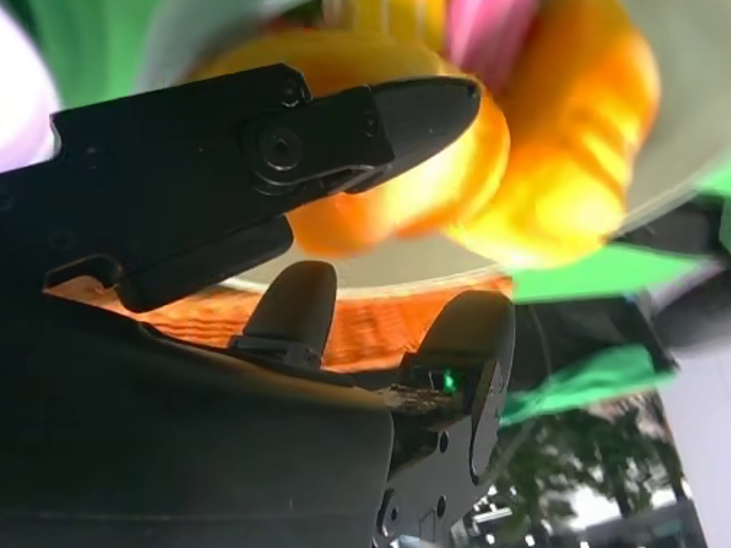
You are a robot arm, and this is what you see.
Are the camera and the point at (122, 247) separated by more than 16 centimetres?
Nope.
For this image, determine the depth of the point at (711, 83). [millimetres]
Approximately 170 millimetres.
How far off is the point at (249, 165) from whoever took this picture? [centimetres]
Approximately 7.8 centimetres.
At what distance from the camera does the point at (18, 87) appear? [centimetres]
Approximately 21.6 centimetres.
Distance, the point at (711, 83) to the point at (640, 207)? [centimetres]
Approximately 4.9 centimetres.
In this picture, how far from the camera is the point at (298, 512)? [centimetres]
Approximately 6.9 centimetres.
